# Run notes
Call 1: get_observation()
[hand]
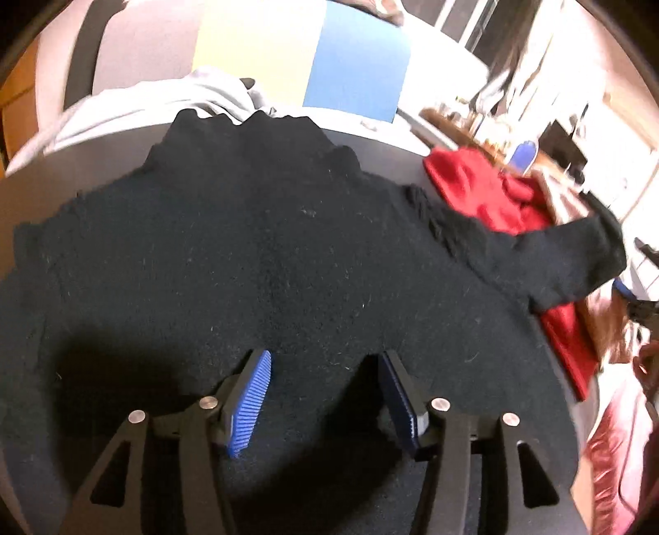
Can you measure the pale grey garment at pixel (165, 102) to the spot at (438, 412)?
Approx. 71.5 cm

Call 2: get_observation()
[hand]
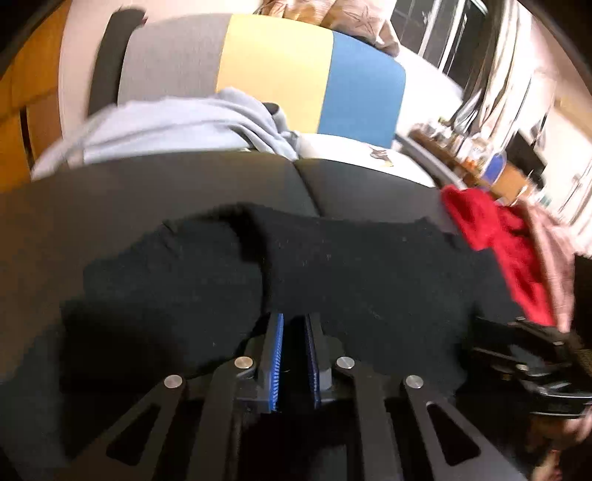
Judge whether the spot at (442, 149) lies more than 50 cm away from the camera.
Yes

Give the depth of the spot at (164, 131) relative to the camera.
Approx. 41.9 cm

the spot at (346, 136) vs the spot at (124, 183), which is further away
The spot at (346, 136)

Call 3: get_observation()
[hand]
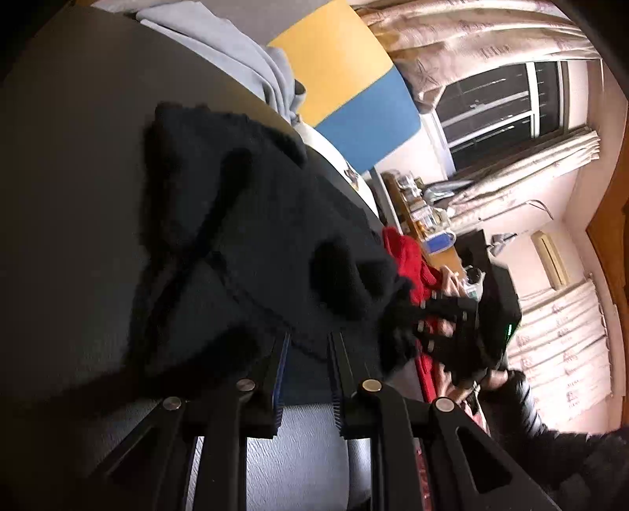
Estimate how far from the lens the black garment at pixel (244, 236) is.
Approx. 15.8 cm

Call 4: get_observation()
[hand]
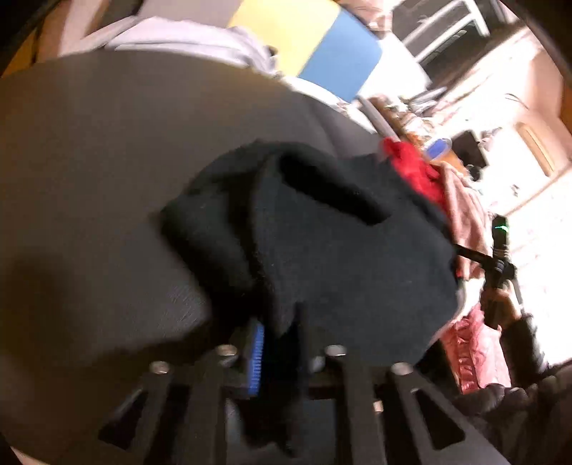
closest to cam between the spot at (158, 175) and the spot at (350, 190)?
The spot at (158, 175)

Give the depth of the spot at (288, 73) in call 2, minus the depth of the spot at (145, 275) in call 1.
47.6 cm

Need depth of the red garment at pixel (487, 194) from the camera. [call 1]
Approx. 32.2 cm

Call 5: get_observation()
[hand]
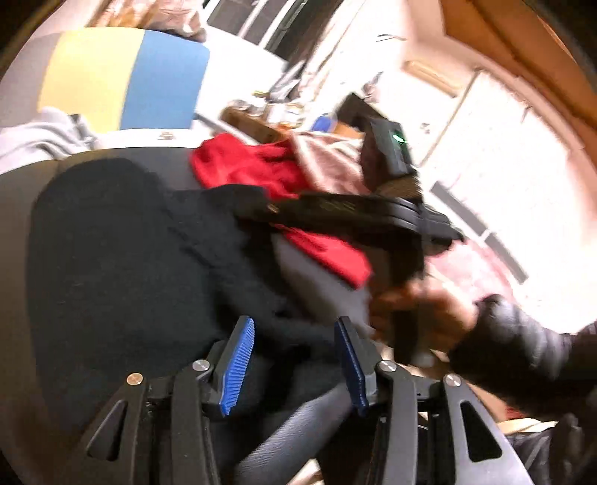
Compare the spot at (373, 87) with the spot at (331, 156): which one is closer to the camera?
The spot at (331, 156)

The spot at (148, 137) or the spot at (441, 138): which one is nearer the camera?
The spot at (148, 137)

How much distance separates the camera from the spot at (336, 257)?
Approx. 35.8 cm

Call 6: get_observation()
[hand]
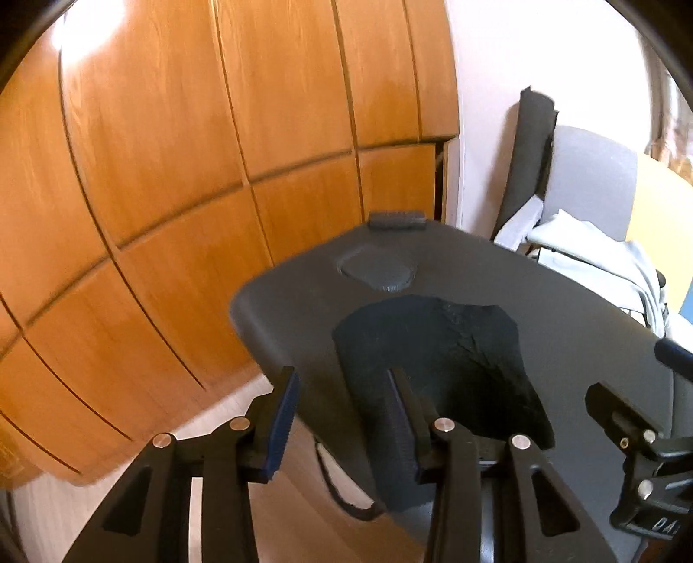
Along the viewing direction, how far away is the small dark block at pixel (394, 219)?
Approx. 64.2 cm

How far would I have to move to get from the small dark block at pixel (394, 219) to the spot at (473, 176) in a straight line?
Approx. 92.8 cm

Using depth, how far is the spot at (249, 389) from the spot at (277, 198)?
Approx. 66.8 cm

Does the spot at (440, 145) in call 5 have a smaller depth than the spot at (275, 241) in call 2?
No

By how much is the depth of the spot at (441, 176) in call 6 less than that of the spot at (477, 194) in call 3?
48.2 cm

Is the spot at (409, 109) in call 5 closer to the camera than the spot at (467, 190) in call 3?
No

